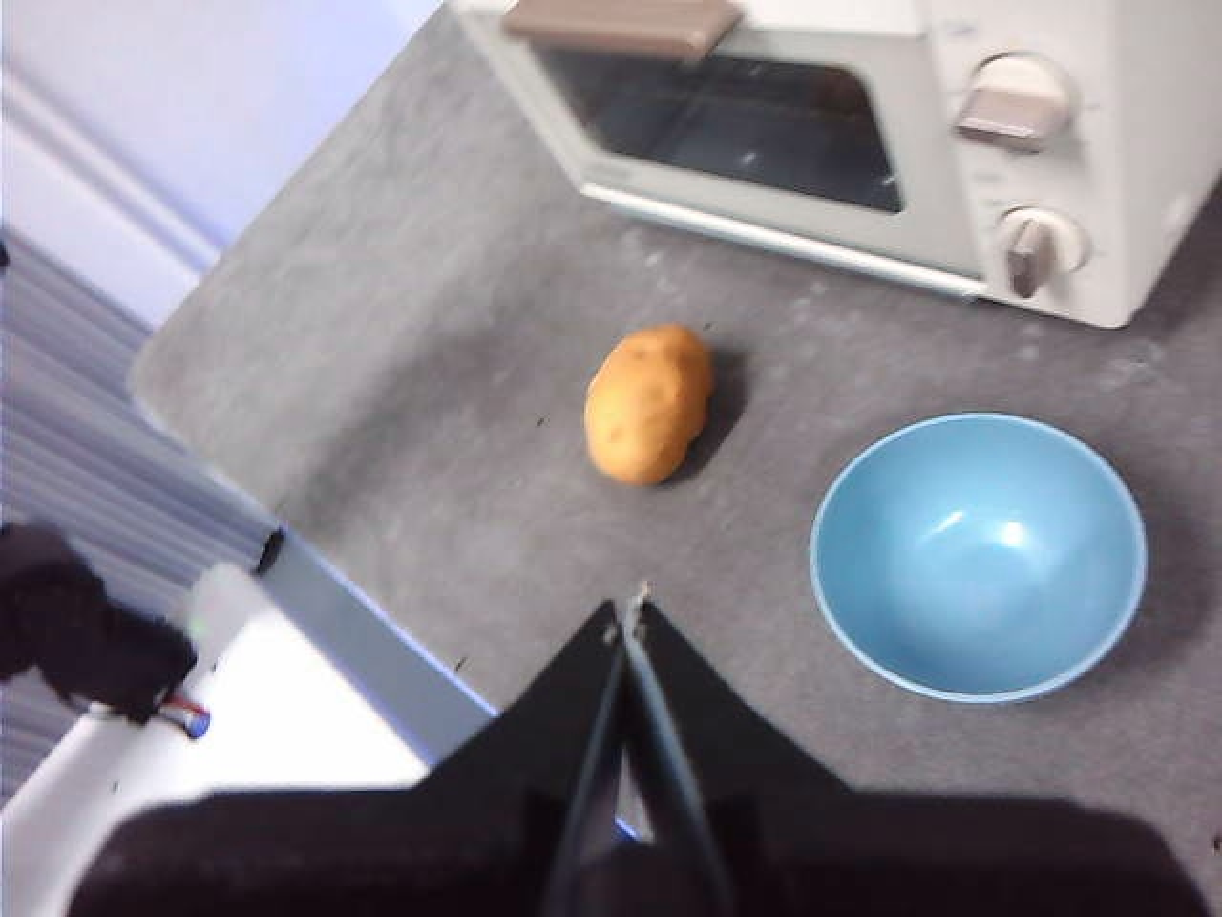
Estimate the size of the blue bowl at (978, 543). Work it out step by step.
Physical size ≈ 11.7 cm
Opposite edges: (978, 415), (978, 702)
Size in the image = 702 - 415 = 287 px
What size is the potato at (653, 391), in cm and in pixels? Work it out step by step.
Physical size ≈ 9.1 cm
Opposite edges: (604, 473), (691, 331)
Size in the image = √((691 - 604)² + (473 - 331)²) = 167 px
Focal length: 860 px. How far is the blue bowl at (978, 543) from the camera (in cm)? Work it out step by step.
Depth = focal length · physical size / size in the image = 860 · 11.7 / 287 = 35.1 cm
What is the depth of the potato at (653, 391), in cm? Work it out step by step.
Depth = focal length · physical size / size in the image = 860 · 9.1 / 167 = 46.9 cm
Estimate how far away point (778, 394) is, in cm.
48.1
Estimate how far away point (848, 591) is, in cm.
37.2
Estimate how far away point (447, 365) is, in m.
0.619
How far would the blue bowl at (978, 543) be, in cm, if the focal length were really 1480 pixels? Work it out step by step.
Depth = focal length · physical size / size in the image = 1480 · 11.7 / 287 = 60.3 cm
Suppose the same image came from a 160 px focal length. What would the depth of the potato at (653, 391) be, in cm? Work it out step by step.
Depth = focal length · physical size / size in the image = 160 · 9.1 / 167 = 8.7 cm
